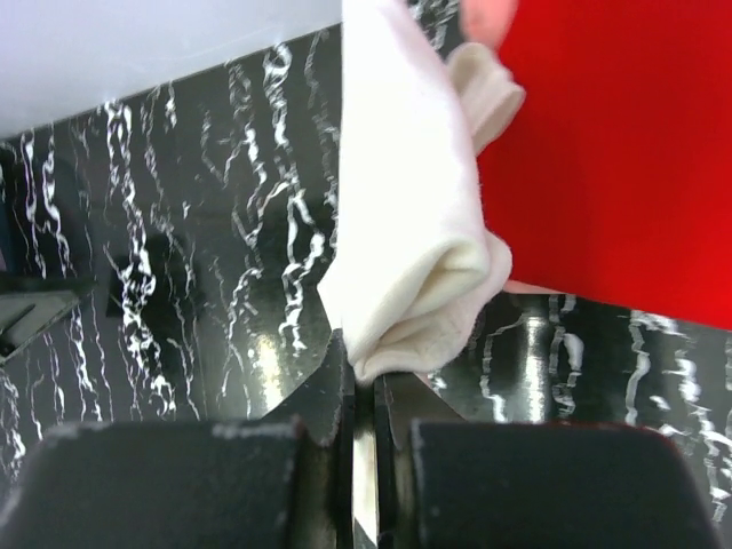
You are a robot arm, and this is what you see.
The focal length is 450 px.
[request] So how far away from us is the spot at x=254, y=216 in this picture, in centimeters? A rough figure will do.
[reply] 43 cm
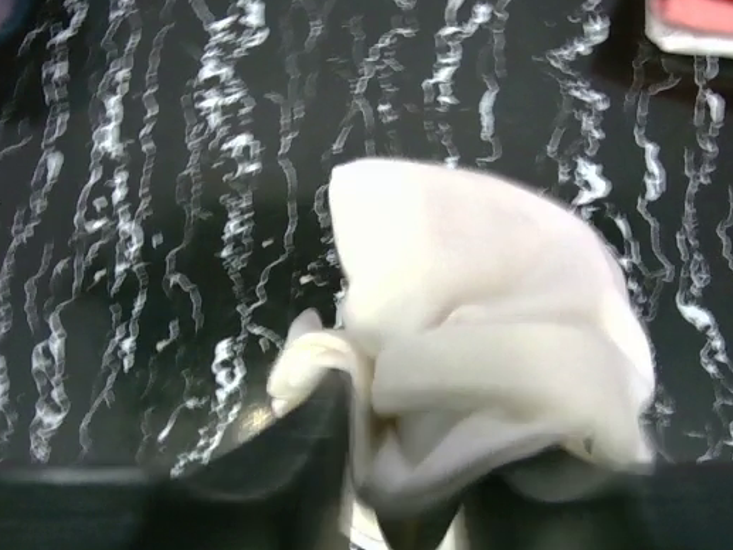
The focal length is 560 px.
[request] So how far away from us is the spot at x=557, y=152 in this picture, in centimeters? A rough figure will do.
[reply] 48 cm
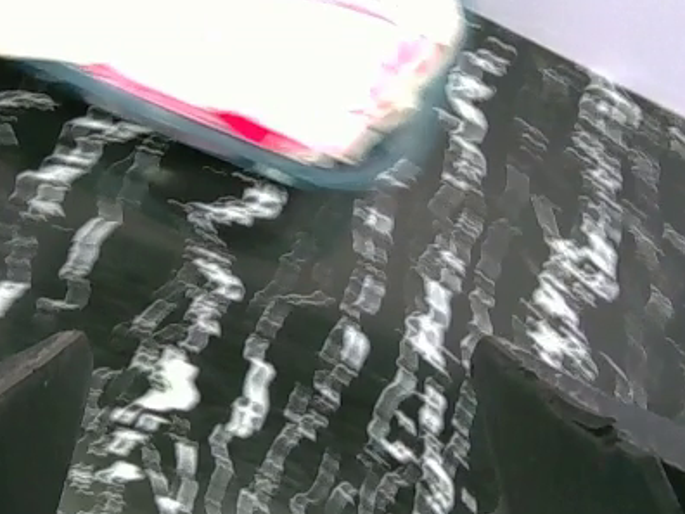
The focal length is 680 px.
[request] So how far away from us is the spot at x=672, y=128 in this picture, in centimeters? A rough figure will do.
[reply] 66 cm
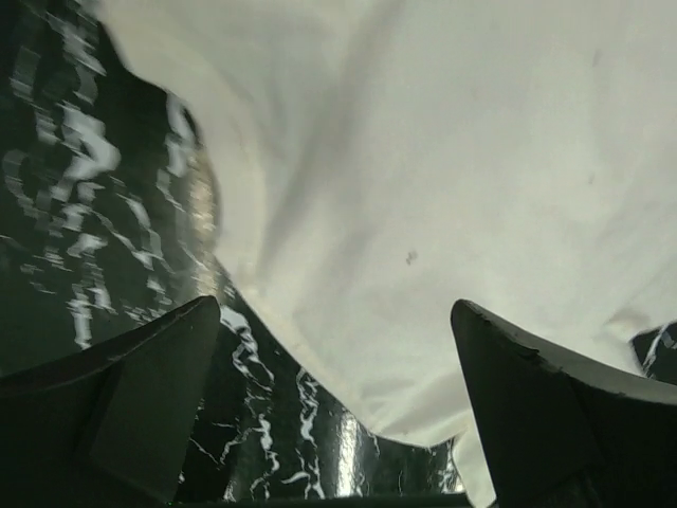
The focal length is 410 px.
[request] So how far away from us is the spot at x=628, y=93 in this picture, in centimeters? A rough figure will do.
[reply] 27 cm
